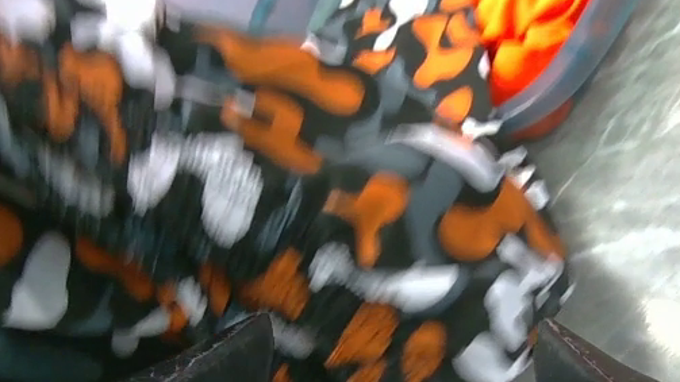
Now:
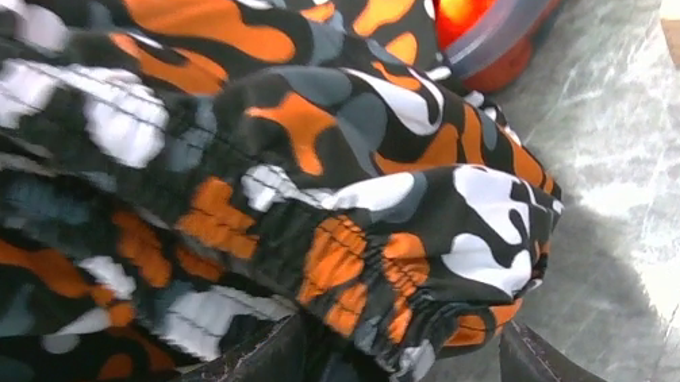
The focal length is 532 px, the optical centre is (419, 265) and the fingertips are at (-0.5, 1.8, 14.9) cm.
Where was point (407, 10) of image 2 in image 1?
[463, 67]
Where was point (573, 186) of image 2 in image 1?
[610, 230]
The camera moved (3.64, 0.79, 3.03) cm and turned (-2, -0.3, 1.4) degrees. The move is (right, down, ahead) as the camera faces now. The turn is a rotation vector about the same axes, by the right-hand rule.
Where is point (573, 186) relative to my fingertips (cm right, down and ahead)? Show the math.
Match in image 1: (610, 230)
Lens distortion: small
Without the rotation = (610, 230) rotated by (2, 0.3, -1.4) degrees = (613, 206)
Parallax in x = 613 − 573 = 40 px
Pixels from centre = 613 − 419 = 194 px
Depth = (focal length × move right − pixels from centre × move ahead) / parallax = (532 × 3.64 − 194 × 3.03) / 40 = (1936.48 − 587.82) / 40 = 1348.66 / 40 = 33.7 cm
Right of the camera = (x − centre x) × depth / focal length = (573 − 419) × 33.7 / 532 = 9.8 cm
Down from the camera = (y − centre y) × depth / focal length = (186 − 265) × 33.7 / 532 = -5.0 cm
From the fingertips = (right, down, depth) − fingertips = (9.8, -5.0, 33.7) − (-0.5, 1.8, 14.9) = (10.3, -6.8, 18.8) cm
Is that point where the fingertips would close? no
